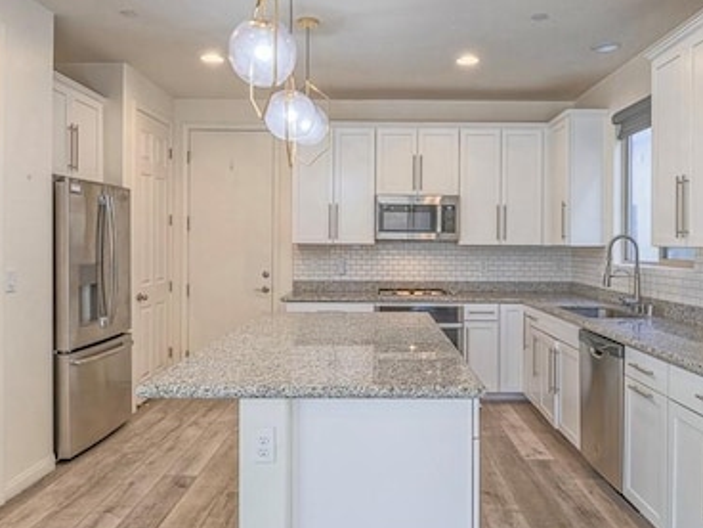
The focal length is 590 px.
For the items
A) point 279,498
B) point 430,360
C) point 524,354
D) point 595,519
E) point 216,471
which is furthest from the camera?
point 524,354

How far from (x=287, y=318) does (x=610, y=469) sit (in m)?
1.97

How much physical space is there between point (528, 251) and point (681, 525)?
3.28 meters

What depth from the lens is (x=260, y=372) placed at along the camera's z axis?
6.87 feet

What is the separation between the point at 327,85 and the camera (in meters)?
5.16

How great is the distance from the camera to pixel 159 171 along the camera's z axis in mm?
5400

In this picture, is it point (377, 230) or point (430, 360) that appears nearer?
point (430, 360)

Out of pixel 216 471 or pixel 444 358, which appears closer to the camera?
pixel 444 358

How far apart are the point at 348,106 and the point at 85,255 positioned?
9.17ft

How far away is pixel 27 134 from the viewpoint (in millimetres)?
3392

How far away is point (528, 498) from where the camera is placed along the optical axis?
10.4 feet

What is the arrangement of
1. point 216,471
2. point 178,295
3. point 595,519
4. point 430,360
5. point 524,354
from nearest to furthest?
point 430,360 → point 595,519 → point 216,471 → point 524,354 → point 178,295

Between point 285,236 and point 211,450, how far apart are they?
2.40 meters

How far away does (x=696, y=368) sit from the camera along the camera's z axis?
2.25 metres

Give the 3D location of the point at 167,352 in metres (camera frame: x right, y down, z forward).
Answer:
(-1.71, 0.82, 5.61)

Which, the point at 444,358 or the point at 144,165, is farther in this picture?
the point at 144,165

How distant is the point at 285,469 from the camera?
1.97 m

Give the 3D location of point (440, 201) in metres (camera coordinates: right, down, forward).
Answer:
(0.79, -0.55, 5.12)

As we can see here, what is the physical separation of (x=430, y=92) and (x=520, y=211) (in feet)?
4.49

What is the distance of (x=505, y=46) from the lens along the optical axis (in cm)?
399

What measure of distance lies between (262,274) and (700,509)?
4320 mm

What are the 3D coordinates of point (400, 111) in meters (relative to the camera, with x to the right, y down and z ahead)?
(0.48, -1.46, 5.58)

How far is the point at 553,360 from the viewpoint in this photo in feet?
13.6
